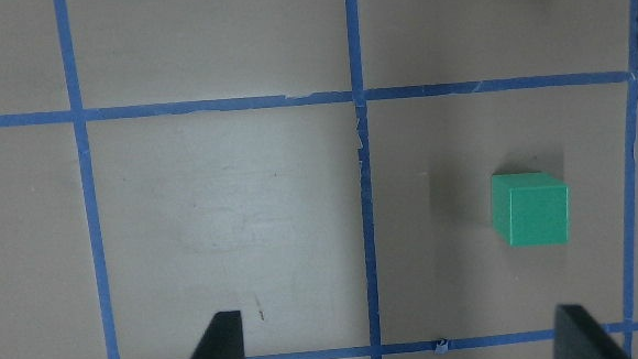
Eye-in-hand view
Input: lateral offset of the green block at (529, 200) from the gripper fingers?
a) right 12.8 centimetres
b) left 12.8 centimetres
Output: a)
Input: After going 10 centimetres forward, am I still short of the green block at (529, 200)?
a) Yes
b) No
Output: a)
